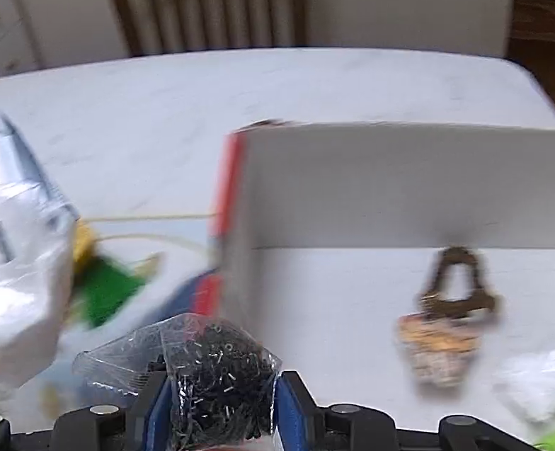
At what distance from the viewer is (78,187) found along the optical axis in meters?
0.47

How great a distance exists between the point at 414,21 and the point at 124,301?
3.790 feet

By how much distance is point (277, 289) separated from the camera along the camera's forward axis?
371mm

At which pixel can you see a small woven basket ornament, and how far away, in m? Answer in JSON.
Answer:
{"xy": [444, 331], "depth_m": 0.305}

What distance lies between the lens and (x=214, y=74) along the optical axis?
0.60 meters

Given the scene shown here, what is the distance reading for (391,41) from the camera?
1.30 meters

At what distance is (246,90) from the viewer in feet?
1.86

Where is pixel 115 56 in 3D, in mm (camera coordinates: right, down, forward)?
(-424, -458, 1319)

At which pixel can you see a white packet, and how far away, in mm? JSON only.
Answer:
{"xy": [541, 381], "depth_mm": 295}

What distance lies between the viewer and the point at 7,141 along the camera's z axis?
0.614 ft

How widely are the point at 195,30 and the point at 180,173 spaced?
0.84m

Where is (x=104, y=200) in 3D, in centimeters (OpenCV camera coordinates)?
(-15.4, -2.3, 45.7)

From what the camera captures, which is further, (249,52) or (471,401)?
(249,52)

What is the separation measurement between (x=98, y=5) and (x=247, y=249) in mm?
1124

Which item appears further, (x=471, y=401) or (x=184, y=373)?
(x=471, y=401)

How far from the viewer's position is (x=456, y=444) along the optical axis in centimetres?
8.1

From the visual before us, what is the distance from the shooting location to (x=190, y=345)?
141 mm

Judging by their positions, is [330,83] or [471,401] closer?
[471,401]

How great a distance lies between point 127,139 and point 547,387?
440mm
